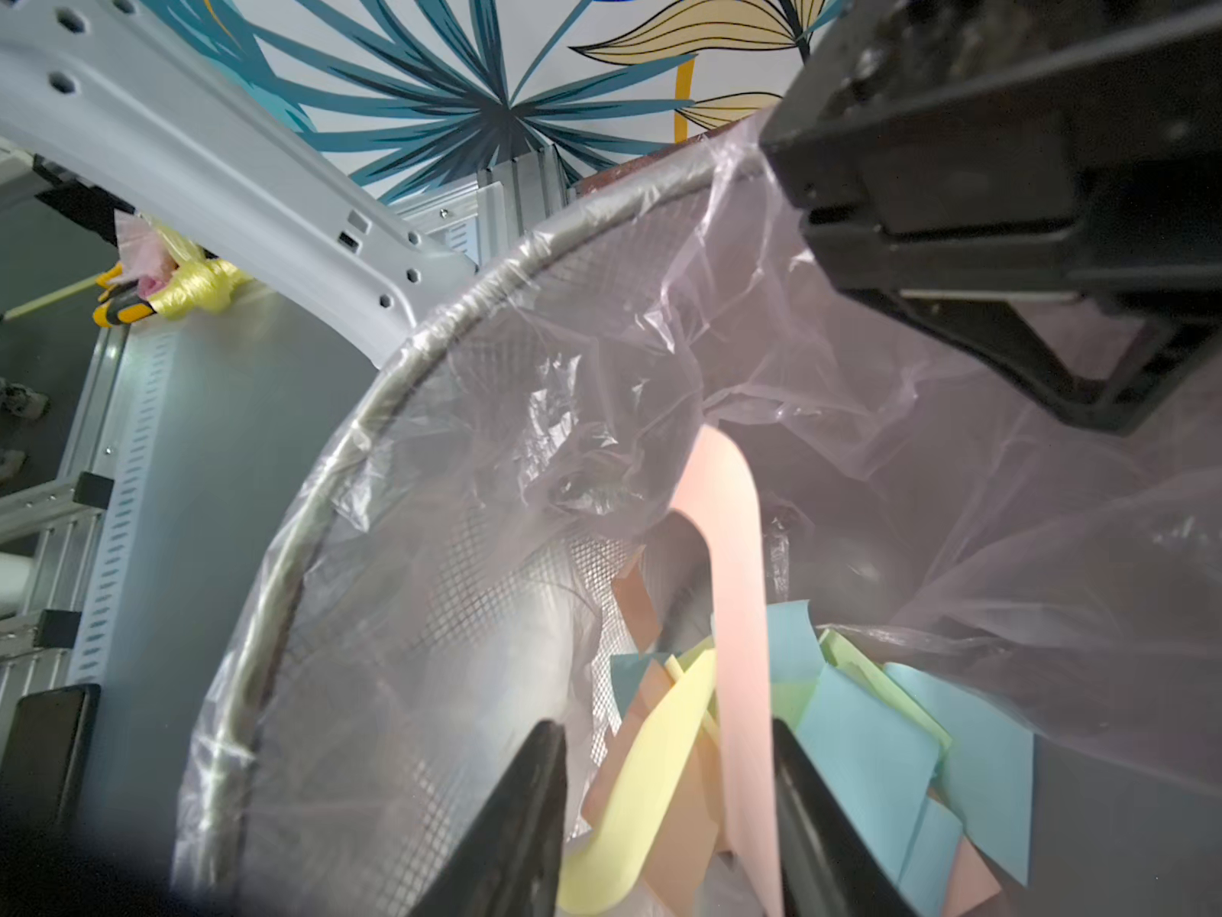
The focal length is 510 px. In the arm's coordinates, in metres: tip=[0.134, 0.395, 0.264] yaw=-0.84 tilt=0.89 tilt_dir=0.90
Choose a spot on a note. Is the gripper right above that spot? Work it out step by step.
Note: at (987, 778)
Going straight down, the gripper lands at: (742, 707)
Offset right in the image: about 0.101 m
Offset up in the image: about -0.021 m
Image right, in the arm's axes = (cos(yaw), sin(yaw)) = (cos(-0.84), sin(-0.84)) = (0.667, -0.745)
Image up, in the arm's axes = (-sin(yaw), cos(yaw)) = (0.745, 0.667)
Move = offset right * image right + offset up * image up = 0.101 * (0.667, -0.745) + (-0.021) * (0.745, 0.667) = (0.052, -0.089) m
Target = tip + move = (0.134, 0.395) + (0.052, -0.089) = (0.186, 0.306) m
Distance to move = sqrt(0.052^2 + (-0.089)^2) = 0.103 m
Lined up (within 0.02 m)? 0.103 >= 0.02, so no
